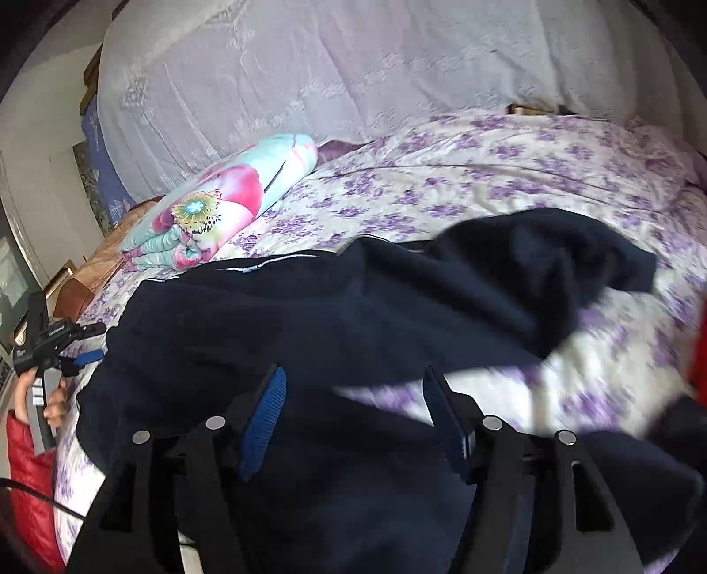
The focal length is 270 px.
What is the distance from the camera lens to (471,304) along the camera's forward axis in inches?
7.78

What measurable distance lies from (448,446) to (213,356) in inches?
7.26

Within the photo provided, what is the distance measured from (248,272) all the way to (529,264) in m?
0.302

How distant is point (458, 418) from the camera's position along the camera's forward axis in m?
0.078

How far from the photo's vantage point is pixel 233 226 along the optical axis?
411mm

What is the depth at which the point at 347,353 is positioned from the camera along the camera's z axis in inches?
7.39

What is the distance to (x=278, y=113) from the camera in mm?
563

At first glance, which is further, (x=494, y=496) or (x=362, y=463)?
(x=362, y=463)

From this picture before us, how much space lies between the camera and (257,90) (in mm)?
515

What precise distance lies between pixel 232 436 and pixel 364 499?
91mm

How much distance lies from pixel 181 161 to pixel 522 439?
104.6 centimetres

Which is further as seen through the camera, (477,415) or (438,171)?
(438,171)

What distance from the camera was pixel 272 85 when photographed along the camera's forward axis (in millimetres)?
502

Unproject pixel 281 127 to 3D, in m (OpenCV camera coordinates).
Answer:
(-0.195, -0.453, 0.592)

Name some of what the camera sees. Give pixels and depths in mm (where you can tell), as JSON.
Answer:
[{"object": "white lace cover", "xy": [354, 66]}, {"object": "pants", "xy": [336, 318], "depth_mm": 207}, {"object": "red sleeve", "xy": [33, 482]}]

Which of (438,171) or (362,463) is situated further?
(438,171)

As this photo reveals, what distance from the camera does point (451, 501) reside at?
0.108 m

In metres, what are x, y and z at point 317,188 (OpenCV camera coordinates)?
(-0.079, -0.232, 0.528)
